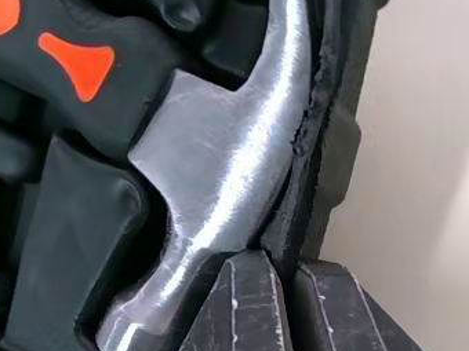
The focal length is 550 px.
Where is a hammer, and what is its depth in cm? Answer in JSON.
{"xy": [221, 161], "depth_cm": 10.7}
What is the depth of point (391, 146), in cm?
14.4
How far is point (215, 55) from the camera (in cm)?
11.4
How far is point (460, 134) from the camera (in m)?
0.14
